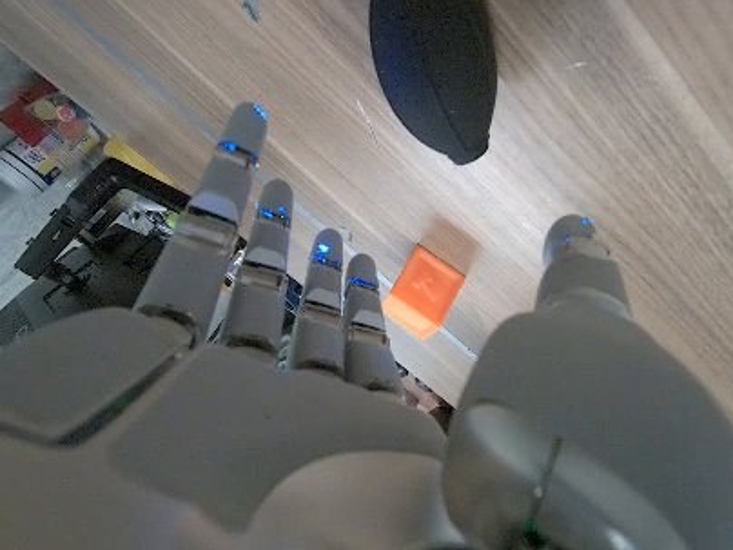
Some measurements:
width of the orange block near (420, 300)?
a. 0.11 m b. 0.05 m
b
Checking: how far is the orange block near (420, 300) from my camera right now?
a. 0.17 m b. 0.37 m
b
